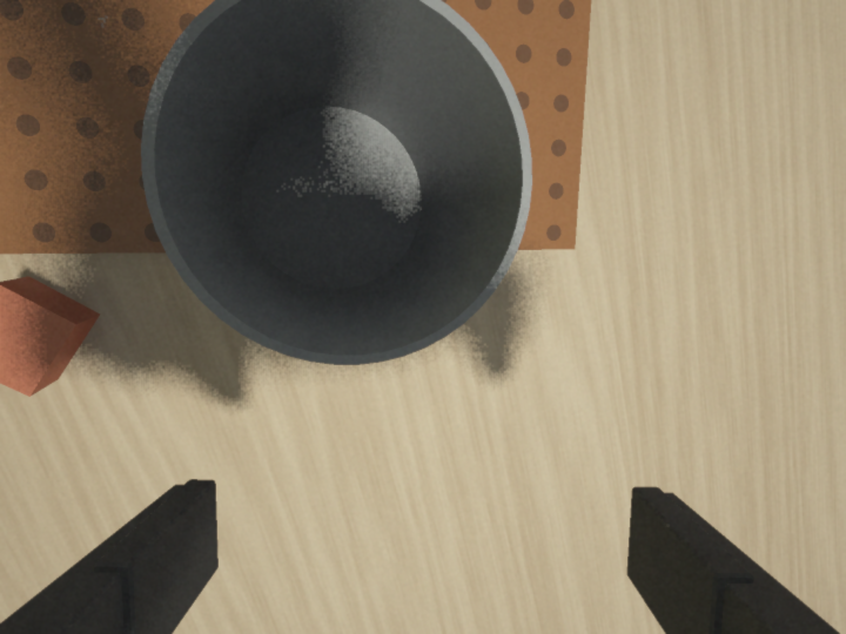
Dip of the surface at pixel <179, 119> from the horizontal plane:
90 deg
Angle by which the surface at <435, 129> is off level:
88 deg
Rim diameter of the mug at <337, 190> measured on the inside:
2.7 inches
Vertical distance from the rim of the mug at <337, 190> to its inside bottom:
3.4 inches
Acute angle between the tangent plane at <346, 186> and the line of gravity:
90 deg
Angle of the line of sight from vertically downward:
17 deg
